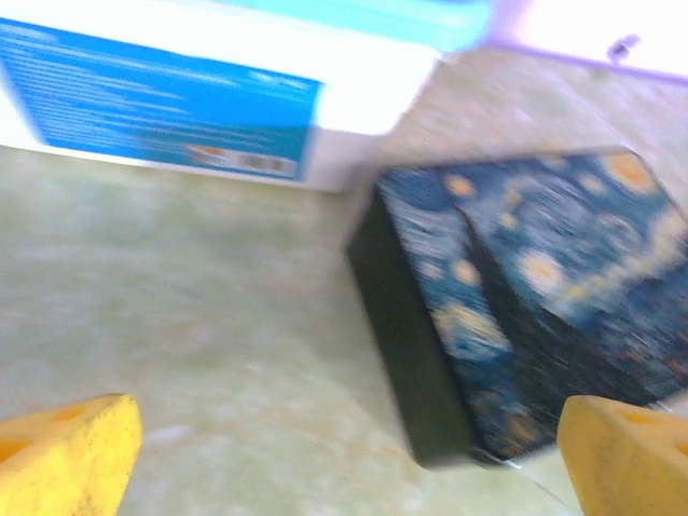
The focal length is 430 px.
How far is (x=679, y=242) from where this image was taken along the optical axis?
0.304m

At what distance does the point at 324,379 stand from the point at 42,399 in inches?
6.44

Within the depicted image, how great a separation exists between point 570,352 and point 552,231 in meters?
0.082

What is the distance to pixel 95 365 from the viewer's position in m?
0.252

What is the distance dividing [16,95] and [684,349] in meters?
0.434

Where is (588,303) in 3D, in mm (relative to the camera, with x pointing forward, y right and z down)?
(257, 149, 28)

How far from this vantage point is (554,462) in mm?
294

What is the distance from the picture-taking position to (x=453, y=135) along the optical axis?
1.411 feet

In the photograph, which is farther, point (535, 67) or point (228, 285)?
point (535, 67)

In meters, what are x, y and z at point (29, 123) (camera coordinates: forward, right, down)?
(0.275, -0.206, -0.088)

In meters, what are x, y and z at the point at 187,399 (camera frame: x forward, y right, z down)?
(0.256, -0.095, 0.086)

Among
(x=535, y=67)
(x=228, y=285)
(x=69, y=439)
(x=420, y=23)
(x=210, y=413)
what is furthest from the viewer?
(x=535, y=67)

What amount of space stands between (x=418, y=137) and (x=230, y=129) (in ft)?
0.673

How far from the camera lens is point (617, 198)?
31.0 cm

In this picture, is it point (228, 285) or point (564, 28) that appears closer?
point (228, 285)

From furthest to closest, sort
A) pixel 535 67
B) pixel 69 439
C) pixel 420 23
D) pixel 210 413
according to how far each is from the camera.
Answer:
pixel 535 67 → pixel 210 413 → pixel 420 23 → pixel 69 439

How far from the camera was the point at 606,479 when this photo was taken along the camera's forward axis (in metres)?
0.079

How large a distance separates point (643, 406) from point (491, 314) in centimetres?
9.8

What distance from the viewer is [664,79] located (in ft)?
1.971

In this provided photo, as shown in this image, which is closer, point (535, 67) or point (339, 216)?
point (339, 216)

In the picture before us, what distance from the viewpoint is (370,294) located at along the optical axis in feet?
0.979

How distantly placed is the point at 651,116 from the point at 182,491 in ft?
2.162

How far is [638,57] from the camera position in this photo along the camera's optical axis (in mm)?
584
